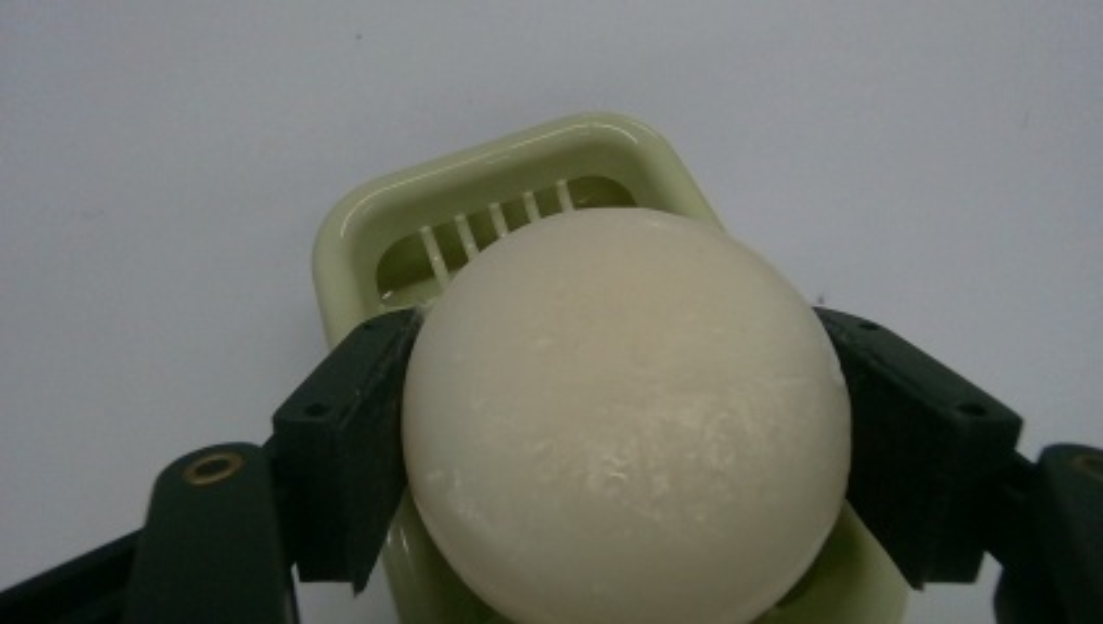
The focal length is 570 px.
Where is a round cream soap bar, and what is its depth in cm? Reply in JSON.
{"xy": [625, 409], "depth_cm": 7.0}
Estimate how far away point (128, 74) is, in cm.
18.6
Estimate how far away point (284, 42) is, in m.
0.190
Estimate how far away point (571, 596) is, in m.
0.065
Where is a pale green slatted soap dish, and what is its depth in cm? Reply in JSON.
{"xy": [414, 222], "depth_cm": 13.2}
